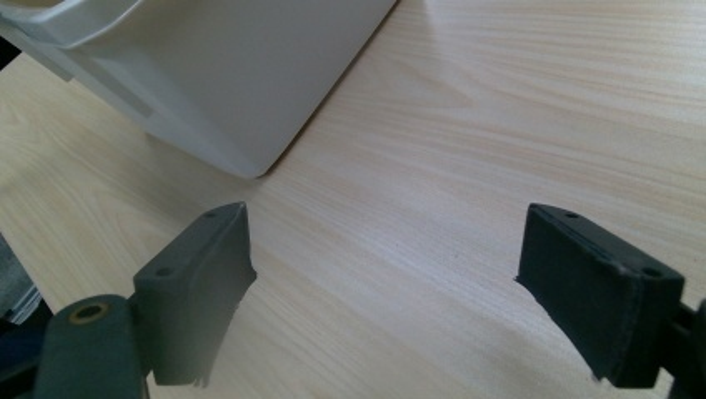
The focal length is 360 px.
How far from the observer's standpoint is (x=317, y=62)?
225 mm

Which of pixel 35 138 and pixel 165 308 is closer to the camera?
pixel 165 308

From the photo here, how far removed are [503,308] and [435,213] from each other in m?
0.055

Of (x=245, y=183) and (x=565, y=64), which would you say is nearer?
(x=565, y=64)

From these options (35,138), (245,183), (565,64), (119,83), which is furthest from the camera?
(35,138)

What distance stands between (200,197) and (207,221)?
0.567ft

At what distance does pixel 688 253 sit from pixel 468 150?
10.0 centimetres

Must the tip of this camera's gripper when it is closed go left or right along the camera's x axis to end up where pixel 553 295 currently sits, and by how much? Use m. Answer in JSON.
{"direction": "right", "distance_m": 0.041}

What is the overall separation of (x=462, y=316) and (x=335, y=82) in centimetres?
17.0

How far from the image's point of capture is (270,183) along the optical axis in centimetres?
23.1

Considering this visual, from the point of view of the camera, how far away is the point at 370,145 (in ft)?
0.718

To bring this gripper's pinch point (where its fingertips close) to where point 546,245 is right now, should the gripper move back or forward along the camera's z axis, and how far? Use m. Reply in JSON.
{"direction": "back", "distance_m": 0.022}

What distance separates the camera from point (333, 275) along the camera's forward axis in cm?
18.6

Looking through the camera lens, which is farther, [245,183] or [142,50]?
[245,183]

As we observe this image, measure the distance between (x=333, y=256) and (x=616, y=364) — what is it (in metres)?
0.136

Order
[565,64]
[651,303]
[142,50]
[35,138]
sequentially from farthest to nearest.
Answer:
[35,138] > [565,64] > [142,50] > [651,303]

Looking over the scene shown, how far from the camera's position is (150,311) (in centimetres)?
6.5

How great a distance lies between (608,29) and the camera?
203 mm

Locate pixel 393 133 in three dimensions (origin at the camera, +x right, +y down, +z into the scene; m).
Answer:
(0.025, -0.039, 0.217)

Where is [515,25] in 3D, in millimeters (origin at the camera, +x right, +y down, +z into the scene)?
(103, -110, 227)

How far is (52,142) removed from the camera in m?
0.347

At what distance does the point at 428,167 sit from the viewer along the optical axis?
0.199 meters

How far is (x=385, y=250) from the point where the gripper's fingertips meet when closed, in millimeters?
74

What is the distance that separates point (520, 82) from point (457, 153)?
2.28 inches

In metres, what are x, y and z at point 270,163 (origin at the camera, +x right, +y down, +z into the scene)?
(-0.051, -0.022, 0.228)

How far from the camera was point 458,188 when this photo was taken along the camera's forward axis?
7.36 inches

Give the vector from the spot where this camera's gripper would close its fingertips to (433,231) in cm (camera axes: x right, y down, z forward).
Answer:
(3.2, 1.0, 6.8)
